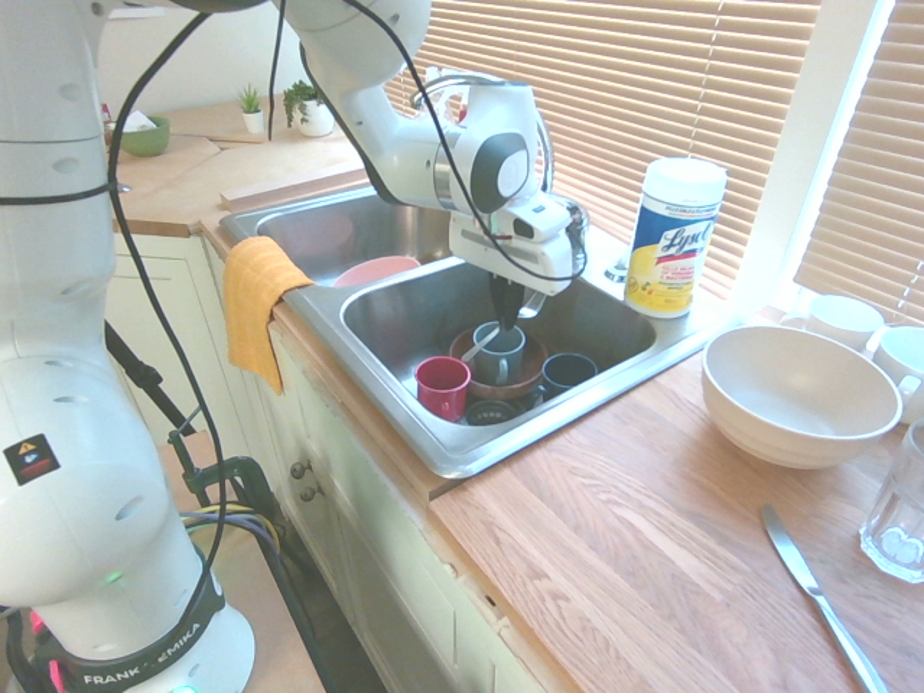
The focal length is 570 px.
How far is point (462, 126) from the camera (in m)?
0.626
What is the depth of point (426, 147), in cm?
62.6
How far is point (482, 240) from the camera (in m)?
0.800
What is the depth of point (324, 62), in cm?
46.4
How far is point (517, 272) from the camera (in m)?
0.774
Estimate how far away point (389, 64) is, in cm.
45.0
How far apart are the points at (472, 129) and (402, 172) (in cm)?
9.2
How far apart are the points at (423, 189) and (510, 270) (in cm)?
19.4
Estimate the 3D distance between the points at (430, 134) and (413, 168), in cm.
4.1
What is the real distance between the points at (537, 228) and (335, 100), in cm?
27.8
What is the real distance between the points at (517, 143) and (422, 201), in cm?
12.4
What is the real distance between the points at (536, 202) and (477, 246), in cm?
11.7
